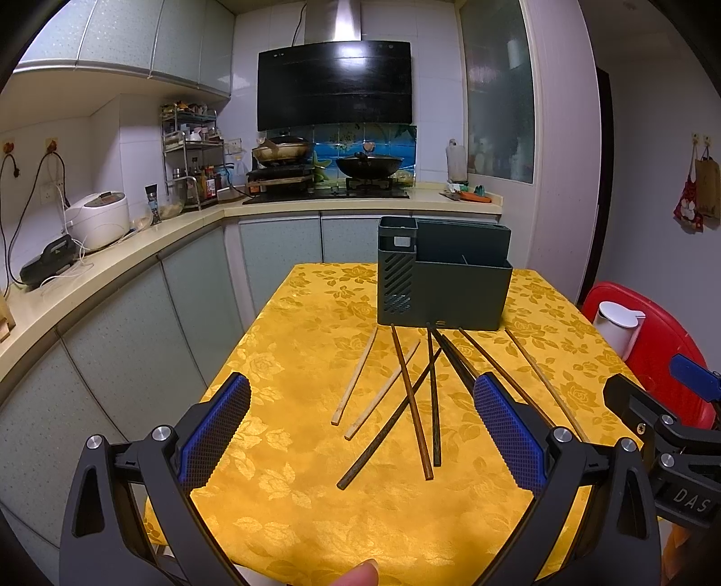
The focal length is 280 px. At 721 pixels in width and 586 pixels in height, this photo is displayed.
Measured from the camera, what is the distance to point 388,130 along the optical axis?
4.483 feet

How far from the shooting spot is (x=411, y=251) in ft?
1.302

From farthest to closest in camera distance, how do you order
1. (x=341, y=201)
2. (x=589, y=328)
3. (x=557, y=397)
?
(x=341, y=201) > (x=589, y=328) > (x=557, y=397)

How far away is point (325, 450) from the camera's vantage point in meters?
0.249

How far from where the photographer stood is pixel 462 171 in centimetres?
134.7

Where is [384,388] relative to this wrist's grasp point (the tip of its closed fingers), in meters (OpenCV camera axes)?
(0.030, 0.073, 0.193)

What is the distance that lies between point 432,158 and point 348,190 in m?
0.589

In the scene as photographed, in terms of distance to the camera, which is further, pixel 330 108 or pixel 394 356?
pixel 330 108

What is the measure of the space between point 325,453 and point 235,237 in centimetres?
110.0

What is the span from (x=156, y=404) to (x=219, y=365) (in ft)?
1.462

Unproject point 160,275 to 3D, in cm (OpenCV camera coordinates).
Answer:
(-61.4, -7.3, 69.2)

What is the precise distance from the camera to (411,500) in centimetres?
19.7

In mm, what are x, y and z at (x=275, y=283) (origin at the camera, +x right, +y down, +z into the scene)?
(-382, -71, 1219)

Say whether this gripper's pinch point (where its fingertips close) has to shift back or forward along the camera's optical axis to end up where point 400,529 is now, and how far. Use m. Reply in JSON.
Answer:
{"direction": "forward", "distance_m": 0.040}

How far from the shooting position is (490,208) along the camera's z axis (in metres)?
1.018

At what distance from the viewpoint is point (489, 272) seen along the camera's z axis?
38.0 centimetres

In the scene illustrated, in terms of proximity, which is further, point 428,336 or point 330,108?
point 330,108

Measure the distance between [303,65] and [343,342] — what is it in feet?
4.928

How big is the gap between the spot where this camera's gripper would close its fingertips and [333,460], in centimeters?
16.5

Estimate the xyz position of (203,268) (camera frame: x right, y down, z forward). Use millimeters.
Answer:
(-609, -120, 956)

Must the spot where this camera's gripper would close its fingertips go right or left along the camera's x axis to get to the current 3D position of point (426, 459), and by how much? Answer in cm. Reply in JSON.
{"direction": "right", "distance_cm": 6.5}

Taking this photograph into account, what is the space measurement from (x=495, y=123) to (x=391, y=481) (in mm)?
1345

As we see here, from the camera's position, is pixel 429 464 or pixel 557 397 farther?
pixel 557 397

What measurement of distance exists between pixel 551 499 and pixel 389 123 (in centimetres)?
167.9

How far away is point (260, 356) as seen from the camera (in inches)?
15.05

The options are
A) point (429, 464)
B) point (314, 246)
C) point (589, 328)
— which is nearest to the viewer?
point (429, 464)

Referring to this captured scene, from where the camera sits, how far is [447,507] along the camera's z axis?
18.5cm
